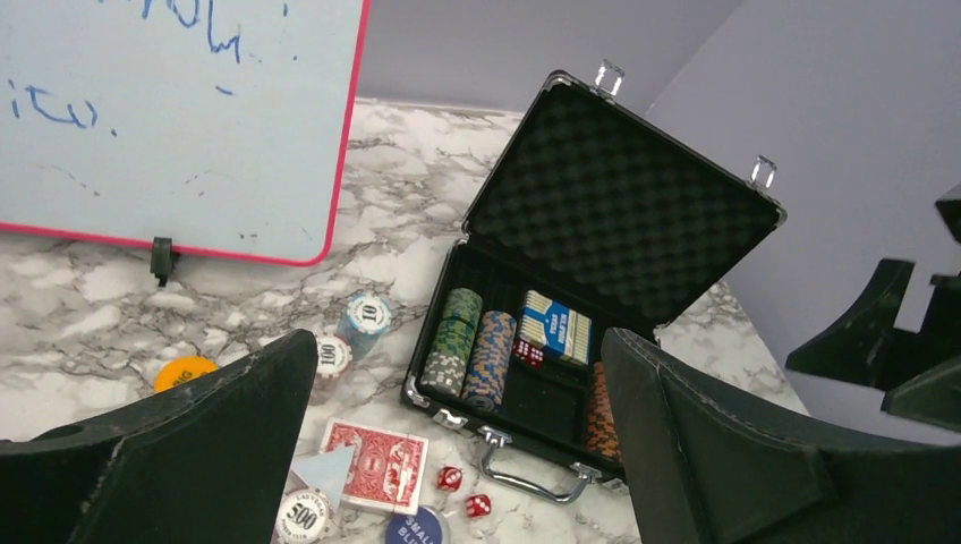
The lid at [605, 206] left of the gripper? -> No.
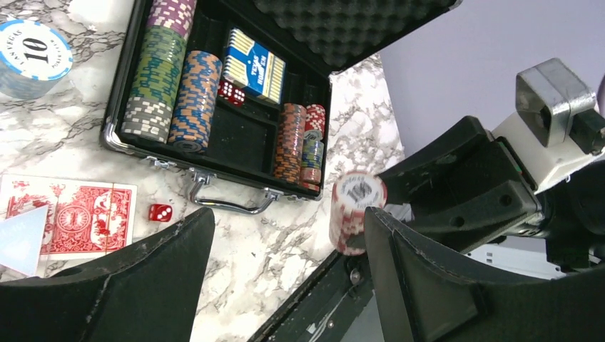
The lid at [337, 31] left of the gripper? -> No.
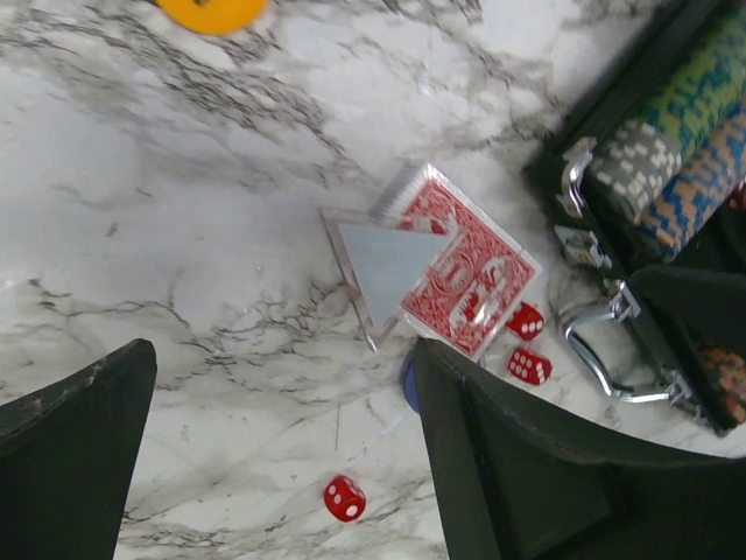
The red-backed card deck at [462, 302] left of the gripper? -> No.
